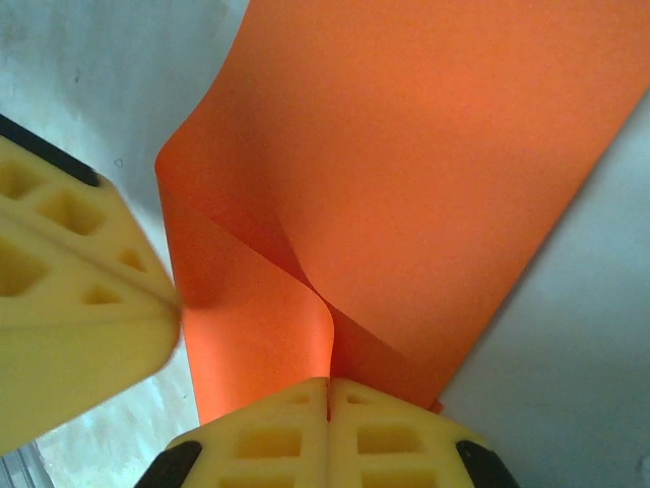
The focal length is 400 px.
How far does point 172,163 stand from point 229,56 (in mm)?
39

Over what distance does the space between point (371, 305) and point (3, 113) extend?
280 millimetres

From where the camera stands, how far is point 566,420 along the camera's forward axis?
0.067 meters

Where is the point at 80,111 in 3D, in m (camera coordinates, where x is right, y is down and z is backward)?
(-0.110, -0.062, -0.178)

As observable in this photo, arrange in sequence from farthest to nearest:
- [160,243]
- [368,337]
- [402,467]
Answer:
[160,243] → [368,337] → [402,467]

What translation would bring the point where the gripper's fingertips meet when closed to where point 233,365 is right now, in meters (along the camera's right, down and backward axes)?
(-0.027, -0.002, -0.019)

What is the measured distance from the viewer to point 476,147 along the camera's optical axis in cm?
7.5

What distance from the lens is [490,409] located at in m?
0.074

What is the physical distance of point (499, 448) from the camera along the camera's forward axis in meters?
0.073

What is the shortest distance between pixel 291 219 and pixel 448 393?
0.054m

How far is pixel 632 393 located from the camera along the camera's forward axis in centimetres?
6.1

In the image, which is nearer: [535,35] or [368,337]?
[535,35]

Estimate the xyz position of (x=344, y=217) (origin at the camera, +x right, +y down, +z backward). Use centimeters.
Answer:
(0.4, -0.7, -9.2)

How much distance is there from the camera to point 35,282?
0.223 feet

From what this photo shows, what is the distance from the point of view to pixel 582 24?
0.064 m

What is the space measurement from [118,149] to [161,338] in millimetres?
111

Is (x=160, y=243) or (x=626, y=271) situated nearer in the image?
(x=626, y=271)

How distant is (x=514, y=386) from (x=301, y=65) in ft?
0.283

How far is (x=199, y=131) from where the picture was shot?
123 mm

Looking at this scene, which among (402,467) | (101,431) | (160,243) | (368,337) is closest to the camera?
(402,467)

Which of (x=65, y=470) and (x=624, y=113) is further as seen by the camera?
(x=65, y=470)

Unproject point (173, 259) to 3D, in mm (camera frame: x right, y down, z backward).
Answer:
(-49, 4, -129)

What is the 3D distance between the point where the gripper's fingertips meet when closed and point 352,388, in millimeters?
12

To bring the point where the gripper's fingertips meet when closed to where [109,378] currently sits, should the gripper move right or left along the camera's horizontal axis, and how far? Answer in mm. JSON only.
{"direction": "left", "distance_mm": 40}

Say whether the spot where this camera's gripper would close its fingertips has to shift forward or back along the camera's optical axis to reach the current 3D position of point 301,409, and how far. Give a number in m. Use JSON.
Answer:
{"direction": "back", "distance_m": 0.018}

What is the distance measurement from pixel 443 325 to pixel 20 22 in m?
0.280

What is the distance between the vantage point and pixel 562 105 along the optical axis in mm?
66
